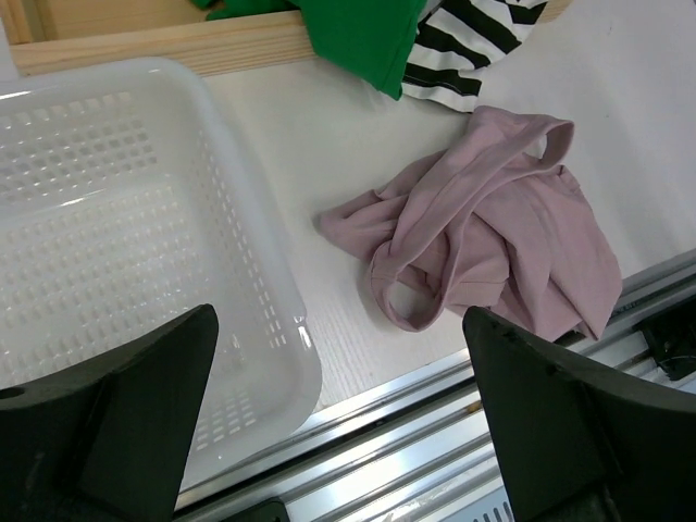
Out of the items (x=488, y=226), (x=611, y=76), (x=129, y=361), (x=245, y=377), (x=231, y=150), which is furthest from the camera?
(x=611, y=76)

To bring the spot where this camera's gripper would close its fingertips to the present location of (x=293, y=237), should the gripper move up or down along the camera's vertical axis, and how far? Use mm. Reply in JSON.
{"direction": "up", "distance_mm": 44}

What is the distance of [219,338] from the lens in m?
0.350

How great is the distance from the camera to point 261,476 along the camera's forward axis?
1.143 feet

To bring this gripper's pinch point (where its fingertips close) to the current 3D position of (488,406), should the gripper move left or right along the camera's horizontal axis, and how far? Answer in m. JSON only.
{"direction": "right", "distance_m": 0.045}

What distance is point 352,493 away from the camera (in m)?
0.355

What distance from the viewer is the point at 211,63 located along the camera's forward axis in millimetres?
387

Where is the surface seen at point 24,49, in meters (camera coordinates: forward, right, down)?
(0.315, -0.244, -0.162)

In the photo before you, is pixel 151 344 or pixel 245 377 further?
pixel 245 377

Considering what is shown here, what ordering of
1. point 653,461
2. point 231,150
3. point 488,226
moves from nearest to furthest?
point 653,461 < point 231,150 < point 488,226

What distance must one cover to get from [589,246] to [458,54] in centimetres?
23.7

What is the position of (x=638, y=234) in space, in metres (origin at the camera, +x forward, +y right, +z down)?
(0.487, 0.336, -0.036)

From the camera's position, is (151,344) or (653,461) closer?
(653,461)

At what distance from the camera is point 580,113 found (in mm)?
503

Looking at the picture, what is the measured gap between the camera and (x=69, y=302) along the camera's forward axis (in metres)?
0.329

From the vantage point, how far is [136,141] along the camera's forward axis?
0.325 m

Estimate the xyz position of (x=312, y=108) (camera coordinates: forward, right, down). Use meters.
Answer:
(0.419, -0.037, -0.155)

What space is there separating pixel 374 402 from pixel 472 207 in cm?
19.2

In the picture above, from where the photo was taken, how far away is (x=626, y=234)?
48.3 centimetres

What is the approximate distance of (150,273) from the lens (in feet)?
1.142

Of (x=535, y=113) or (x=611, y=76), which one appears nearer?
(x=535, y=113)

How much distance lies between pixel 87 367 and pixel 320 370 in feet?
0.605

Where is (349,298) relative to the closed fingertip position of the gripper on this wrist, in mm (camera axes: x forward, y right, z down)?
(240, 2, 11)

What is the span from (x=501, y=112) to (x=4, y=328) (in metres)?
0.485

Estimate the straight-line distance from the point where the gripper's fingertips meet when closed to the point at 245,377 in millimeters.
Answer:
222

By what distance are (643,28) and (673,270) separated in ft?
1.086

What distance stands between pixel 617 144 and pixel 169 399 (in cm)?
57.3
